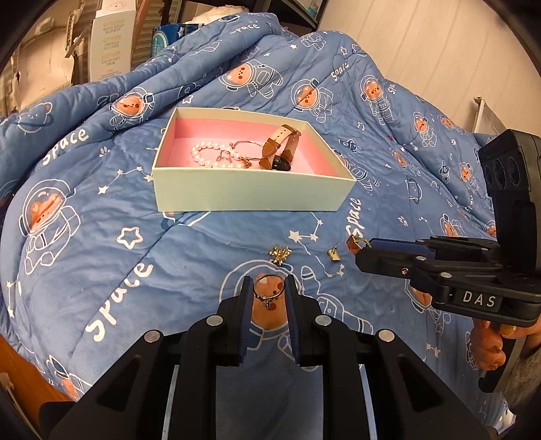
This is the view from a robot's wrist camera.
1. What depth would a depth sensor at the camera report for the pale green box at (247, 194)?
7.2 inches.
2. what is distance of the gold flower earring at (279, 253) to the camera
7.0 inches.
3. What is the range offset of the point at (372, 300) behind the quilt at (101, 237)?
1.5 inches.
